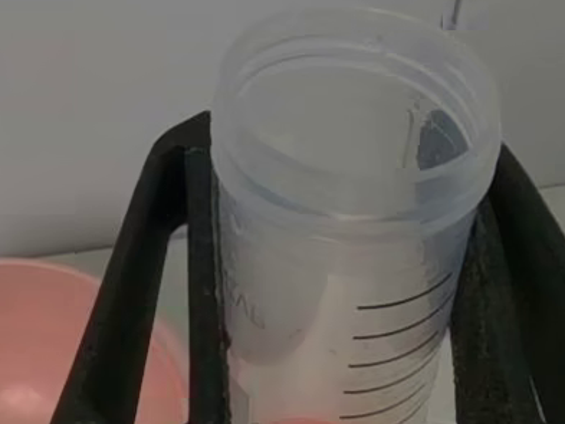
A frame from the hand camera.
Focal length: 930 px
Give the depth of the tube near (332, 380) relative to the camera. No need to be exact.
around 5 inches
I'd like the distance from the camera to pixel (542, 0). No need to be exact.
around 16 inches
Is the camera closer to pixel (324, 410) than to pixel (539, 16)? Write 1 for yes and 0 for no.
1
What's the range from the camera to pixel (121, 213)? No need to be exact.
around 17 inches
